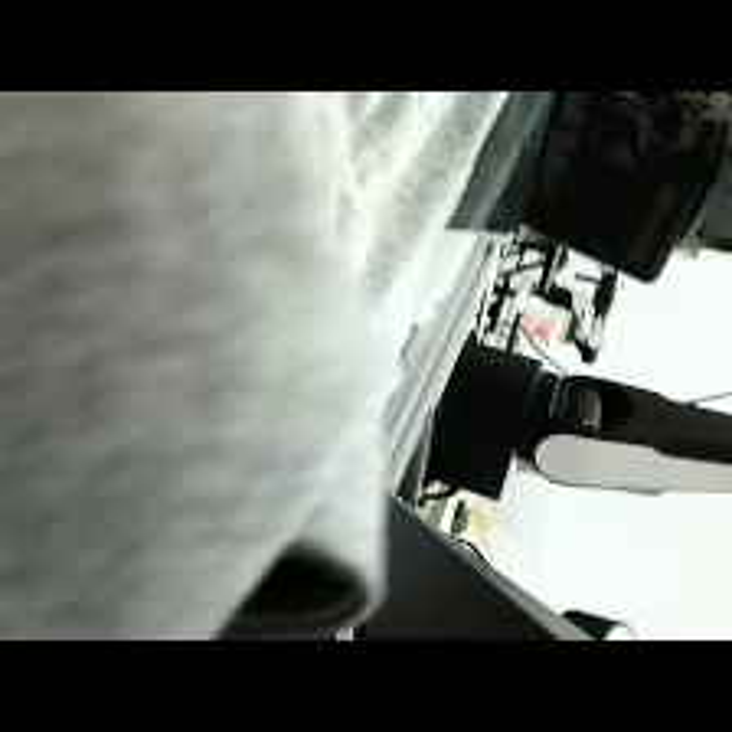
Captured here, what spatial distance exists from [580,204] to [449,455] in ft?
3.38

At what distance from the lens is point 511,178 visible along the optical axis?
0.84 metres

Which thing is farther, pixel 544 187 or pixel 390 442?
pixel 544 187

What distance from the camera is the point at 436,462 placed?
0.71 meters

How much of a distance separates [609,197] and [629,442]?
3.321ft

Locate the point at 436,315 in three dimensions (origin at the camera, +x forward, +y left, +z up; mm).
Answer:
(653, -79, 53)

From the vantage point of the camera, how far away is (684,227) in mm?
1481

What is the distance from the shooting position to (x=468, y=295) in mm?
725

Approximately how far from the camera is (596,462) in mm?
657

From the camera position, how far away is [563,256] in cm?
311.3

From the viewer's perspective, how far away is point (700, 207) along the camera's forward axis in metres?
1.47

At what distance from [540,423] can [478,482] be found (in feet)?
0.27

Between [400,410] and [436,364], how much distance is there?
0.235 feet

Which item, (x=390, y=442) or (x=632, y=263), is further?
(x=632, y=263)

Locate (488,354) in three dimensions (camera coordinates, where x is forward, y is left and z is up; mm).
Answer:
(682, -128, 21)

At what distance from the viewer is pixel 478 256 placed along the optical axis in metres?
0.76

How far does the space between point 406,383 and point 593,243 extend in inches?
43.10

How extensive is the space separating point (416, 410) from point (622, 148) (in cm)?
110.0

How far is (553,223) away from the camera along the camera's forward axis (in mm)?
1599

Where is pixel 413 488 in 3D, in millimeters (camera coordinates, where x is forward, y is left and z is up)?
(697, -64, -98)
